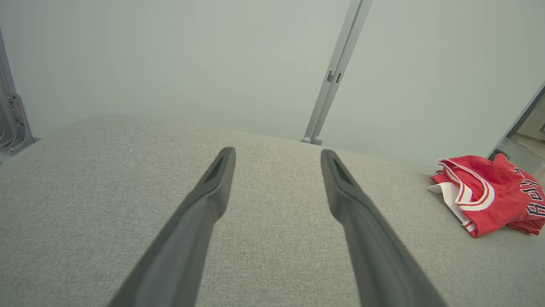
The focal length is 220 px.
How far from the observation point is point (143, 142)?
1.140 ft

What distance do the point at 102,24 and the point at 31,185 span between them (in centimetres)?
48.2

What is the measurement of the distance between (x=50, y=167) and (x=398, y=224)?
1.599ft

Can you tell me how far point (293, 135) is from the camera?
79.5 cm

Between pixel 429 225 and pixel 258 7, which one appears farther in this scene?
pixel 258 7

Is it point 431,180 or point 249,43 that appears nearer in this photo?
point 431,180

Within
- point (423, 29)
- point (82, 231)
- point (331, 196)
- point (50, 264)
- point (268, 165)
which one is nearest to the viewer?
point (331, 196)

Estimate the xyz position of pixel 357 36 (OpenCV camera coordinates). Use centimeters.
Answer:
(27.1, -37.0, 65.9)

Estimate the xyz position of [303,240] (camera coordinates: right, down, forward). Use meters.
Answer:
(0.038, 0.104, 0.262)

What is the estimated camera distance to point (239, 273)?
0.708ft

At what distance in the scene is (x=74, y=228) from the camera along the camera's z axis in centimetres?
21.0

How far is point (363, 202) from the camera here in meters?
0.074

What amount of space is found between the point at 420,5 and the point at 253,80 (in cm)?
57.6

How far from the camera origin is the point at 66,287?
17.1cm

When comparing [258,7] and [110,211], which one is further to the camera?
[258,7]

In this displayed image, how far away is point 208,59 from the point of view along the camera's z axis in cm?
61.2

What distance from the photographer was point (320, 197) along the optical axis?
33.2 centimetres

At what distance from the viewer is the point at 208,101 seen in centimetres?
67.4

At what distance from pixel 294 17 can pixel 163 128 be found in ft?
1.582

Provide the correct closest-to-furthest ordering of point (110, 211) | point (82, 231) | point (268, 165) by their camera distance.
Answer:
point (82, 231), point (110, 211), point (268, 165)

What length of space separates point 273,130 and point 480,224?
0.581 metres

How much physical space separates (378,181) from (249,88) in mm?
465

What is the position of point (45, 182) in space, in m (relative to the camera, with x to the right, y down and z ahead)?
(-0.274, 0.036, 0.245)
